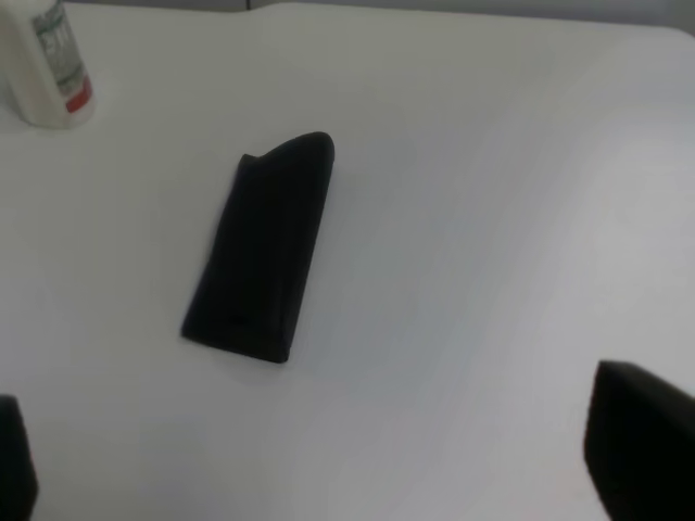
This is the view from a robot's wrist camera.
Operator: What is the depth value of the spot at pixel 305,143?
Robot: 48.3 centimeters
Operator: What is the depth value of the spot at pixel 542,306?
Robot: 42.6 centimeters
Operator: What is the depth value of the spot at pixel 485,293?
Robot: 43.1 centimeters
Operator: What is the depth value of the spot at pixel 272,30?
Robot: 58.4 centimeters
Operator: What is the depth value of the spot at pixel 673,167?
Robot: 49.2 centimeters
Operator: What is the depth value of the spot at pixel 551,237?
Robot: 45.6 centimeters
